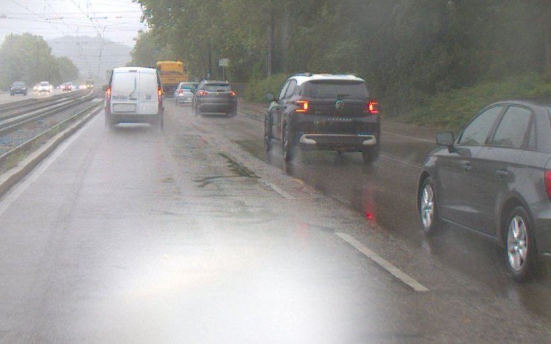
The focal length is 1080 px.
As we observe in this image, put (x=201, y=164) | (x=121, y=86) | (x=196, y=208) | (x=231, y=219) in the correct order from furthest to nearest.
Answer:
(x=121, y=86)
(x=201, y=164)
(x=196, y=208)
(x=231, y=219)

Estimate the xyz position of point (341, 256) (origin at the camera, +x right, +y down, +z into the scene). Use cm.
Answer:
(55, 68, 947)

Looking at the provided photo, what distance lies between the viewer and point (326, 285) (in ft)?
26.0

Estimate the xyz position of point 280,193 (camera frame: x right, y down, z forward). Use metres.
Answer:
(0.06, 0.26, 14.19)

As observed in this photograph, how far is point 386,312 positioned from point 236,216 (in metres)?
4.74

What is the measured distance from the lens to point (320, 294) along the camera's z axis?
7.76 m

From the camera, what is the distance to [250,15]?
71.9 meters

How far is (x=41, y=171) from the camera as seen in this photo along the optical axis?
16570 mm

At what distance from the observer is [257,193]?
14208mm

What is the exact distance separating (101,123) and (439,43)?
10.8m

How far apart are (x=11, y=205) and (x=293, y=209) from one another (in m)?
3.29

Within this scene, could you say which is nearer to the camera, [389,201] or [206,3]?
[389,201]

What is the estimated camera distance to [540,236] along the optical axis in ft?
28.1

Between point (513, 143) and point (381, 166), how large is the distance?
10.7 meters

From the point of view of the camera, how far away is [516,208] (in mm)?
8156

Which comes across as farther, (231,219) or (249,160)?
(249,160)

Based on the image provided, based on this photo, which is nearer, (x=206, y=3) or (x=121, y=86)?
(x=121, y=86)

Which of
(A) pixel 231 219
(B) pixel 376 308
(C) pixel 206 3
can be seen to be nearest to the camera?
(B) pixel 376 308

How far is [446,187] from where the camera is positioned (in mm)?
10976

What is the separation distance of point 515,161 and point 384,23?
103ft

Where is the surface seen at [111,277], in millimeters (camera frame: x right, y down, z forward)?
(-1222, 755, 8113)

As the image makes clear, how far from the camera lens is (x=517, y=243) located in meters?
7.96

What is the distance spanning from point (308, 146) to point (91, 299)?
12586 mm
